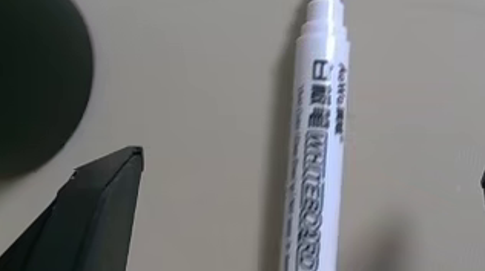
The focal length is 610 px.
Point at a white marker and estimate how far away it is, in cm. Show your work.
Location: (312, 222)
Endpoints: (286, 191), (341, 195)
Apparent size = √((341 − 286)² + (195 − 191)²) = 55 px
Real size ≈ 1.4 cm
Distance from the camera = focal length × real size / apparent size = 610 × 1.4 / 55 = 15.5 cm
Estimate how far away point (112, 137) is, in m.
0.17
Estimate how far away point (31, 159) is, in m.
0.16
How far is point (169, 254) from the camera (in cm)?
16.1
